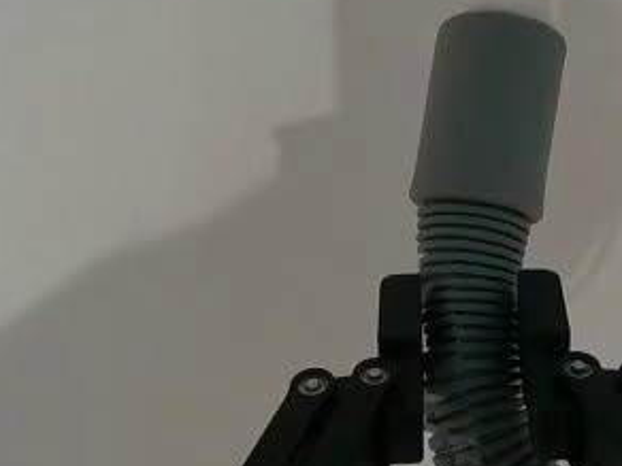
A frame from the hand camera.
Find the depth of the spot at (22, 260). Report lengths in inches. 8 inches.
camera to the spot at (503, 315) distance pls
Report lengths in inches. 6 inches.
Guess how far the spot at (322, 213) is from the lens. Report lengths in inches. 9 inches.
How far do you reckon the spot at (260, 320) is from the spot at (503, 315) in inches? 3 inches.
